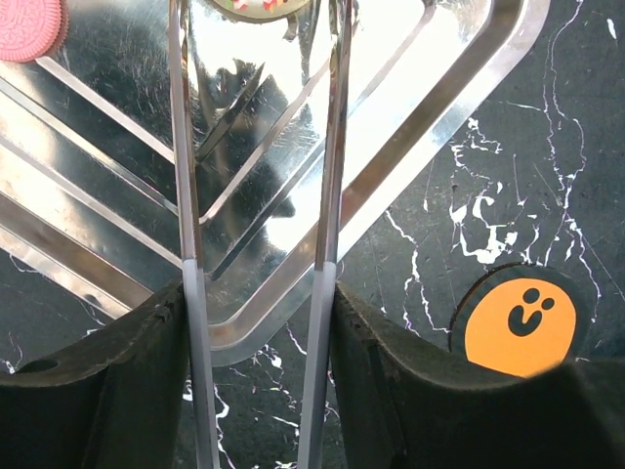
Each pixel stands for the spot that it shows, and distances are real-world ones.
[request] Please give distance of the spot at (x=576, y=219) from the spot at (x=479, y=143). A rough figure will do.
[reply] roughly 7 centimeters
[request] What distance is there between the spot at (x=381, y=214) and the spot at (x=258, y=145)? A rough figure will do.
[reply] roughly 7 centimeters
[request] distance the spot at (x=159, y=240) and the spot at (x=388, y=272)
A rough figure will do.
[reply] roughly 12 centimeters
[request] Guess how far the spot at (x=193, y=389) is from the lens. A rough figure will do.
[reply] roughly 11 centimeters
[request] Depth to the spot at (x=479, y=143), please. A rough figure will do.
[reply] roughly 22 centimeters
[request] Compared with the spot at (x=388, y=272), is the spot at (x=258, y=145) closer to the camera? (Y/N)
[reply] Y
